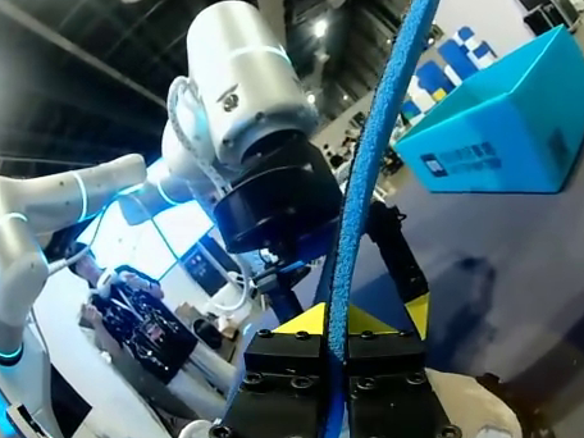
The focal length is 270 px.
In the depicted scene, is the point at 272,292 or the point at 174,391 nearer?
the point at 272,292

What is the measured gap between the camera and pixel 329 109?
24.181 feet

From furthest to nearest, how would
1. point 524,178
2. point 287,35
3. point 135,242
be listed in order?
1. point 287,35
2. point 135,242
3. point 524,178

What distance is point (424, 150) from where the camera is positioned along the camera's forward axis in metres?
0.443

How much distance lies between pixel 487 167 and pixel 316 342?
0.374 metres

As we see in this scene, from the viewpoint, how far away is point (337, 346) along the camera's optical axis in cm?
8.5

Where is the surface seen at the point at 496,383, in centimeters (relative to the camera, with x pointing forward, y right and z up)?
(13.5, 15.0, -13.4)

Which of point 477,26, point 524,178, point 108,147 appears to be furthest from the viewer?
point 108,147

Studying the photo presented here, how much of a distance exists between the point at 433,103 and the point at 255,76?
4.330 meters

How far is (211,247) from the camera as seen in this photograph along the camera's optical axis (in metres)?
4.421

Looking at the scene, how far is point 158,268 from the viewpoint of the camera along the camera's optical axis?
1666 millimetres

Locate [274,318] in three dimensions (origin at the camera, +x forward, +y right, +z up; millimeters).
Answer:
(712, -54, -273)

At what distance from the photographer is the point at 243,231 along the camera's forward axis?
14.6 centimetres

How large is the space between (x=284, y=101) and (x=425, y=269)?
303mm

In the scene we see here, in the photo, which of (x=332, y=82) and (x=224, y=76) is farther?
(x=332, y=82)

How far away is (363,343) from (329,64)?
337.50 inches

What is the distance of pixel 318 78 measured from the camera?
7299 mm

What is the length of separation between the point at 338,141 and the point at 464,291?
7161 mm

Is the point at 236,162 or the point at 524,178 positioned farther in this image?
the point at 524,178

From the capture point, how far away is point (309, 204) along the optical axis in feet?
0.513

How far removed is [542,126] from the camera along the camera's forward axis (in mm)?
194

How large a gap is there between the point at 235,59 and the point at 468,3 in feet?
20.288

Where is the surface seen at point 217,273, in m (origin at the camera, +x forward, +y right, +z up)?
(4.474, -1.307, -0.932)
